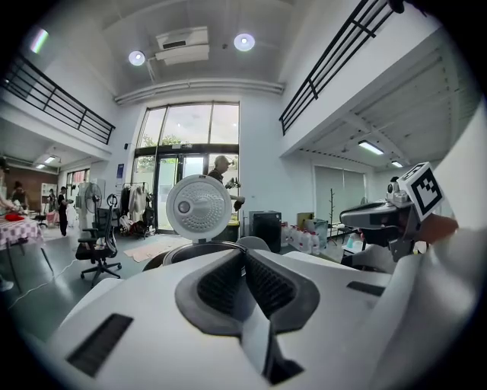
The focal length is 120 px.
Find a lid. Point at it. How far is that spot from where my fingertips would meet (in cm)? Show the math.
Where the fingertips would meet: at (250, 247), depth ≈ 11.0 cm
Lid: at (199, 208), depth ≈ 49.2 cm
Ahead = object depth - fingertip depth = 49.2 - 11.0 = 38.2 cm
Right of the fingertips ≈ -19.6 cm
Down from the fingertips ≈ 1.0 cm
Straight-line distance = √(ahead² + right² + down²) = √(38.2² + (-19.6)² + 1.0²) = 42.9 cm
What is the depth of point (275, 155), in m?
3.571
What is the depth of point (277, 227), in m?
2.539
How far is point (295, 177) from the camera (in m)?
3.621
